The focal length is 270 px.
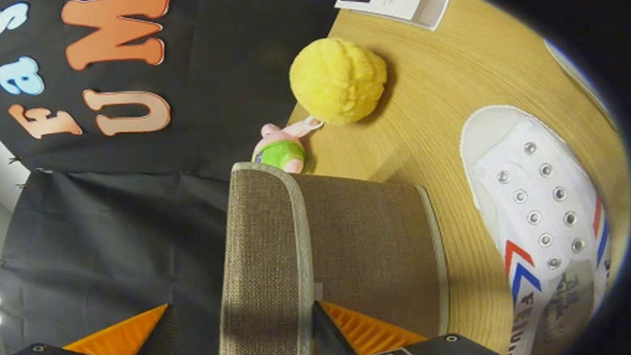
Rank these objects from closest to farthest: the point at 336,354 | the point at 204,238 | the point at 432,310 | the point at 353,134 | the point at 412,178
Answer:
the point at 336,354 < the point at 432,310 < the point at 412,178 < the point at 353,134 < the point at 204,238

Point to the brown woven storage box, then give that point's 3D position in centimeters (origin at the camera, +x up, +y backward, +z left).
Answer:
(365,244), at (-5.0, -17.7, -3.6)

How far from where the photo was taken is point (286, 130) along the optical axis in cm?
58.1

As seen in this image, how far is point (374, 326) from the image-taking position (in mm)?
106

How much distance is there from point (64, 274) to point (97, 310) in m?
0.22

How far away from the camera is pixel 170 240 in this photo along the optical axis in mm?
965

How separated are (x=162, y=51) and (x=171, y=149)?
1.641ft

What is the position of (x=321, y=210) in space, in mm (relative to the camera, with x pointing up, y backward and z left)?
(-24, -178, -4)

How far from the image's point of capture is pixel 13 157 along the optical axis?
2.259 feet

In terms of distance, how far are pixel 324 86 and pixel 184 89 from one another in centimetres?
65.8

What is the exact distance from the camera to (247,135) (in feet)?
3.30

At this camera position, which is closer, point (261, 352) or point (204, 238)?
point (261, 352)

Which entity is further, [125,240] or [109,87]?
[125,240]

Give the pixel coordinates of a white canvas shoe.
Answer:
(539, 211)

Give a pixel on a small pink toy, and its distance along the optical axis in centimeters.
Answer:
(283, 146), 53.4 centimeters

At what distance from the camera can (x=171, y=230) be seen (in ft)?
3.25

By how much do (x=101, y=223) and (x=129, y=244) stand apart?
17.4 cm

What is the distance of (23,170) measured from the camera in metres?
0.77

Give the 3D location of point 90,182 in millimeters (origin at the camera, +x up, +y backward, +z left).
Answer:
(10, -914, 1001)

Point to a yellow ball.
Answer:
(337, 80)

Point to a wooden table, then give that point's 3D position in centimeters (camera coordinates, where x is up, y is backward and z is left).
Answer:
(447, 87), at (10.0, -22.4, -13.2)

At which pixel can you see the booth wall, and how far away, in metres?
(167,120), 0.864 metres

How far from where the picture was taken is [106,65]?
1.958ft
